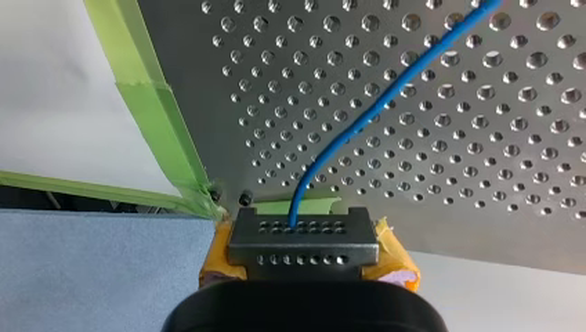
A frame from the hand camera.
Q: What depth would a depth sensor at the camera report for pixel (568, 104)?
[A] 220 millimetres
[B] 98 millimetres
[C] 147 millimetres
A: [A] 220 millimetres
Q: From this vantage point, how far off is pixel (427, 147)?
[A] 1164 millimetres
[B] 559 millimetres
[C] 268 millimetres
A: [C] 268 millimetres
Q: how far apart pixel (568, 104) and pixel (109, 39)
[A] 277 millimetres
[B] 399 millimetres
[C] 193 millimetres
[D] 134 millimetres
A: [A] 277 millimetres
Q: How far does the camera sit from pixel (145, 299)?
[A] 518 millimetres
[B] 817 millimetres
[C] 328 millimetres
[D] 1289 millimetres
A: [A] 518 millimetres
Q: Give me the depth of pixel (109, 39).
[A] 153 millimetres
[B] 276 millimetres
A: [B] 276 millimetres
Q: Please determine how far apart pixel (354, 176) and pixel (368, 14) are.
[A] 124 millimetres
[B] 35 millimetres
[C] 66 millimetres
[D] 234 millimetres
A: [A] 124 millimetres
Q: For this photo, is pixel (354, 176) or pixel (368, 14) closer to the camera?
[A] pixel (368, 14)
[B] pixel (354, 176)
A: [A] pixel (368, 14)
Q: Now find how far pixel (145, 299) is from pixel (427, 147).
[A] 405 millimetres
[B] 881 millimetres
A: [A] 405 millimetres
